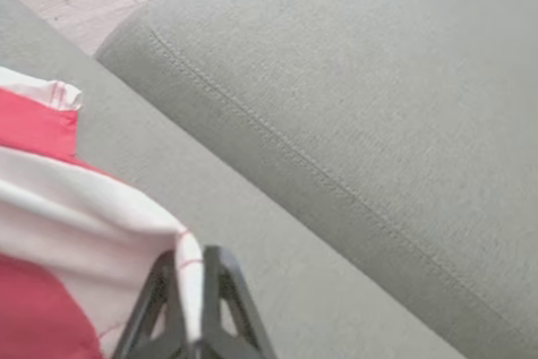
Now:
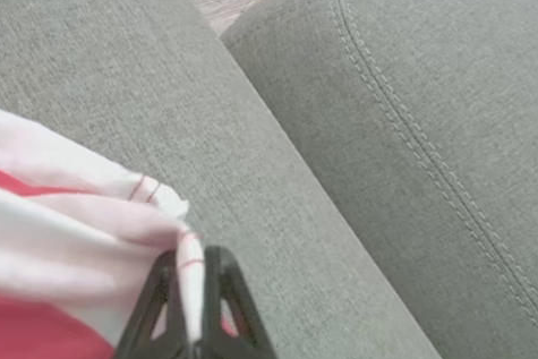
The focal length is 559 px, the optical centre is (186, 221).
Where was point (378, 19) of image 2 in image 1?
[171, 27]
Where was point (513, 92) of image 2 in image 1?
[257, 49]
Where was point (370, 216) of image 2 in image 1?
[199, 136]
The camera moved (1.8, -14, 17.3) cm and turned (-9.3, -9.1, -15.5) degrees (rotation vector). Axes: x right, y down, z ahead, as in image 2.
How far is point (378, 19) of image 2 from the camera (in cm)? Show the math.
In image 1: (171, 27)
Lens distortion: small
Without the rotation = (171, 27) rotated by (9.3, 9.1, 15.5) degrees = (332, -69)
Parallax in y = -69 − 19 = -88 px
Pixels from centre = -69 − 221 = -290 px
Depth = (focal length × move down − pixels from centre × move ahead) ÷ parallax = (559 × (-14) − (-290) × 17.3) ÷ (-88) = (-7826 − (-5017)) ÷ (-88) = -2809 ÷ (-88) = 31.9 cm
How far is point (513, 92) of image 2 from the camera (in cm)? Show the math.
In image 1: (257, 49)
Lens distortion: small
Without the rotation = (257, 49) rotated by (9.3, 9.1, 15.5) degrees = (419, -24)
Parallax in y = -24 − 92 = -116 px
Pixels from centre = -24 − 221 = -245 px
Depth = (focal length × move down − pixels from centre × move ahead) ÷ parallax = (559 × (-14) − (-245) × 17.3) ÷ (-116) = (-7826 − (-4238.5)) ÷ (-116) = -3587.5 ÷ (-116) = 30.9 cm
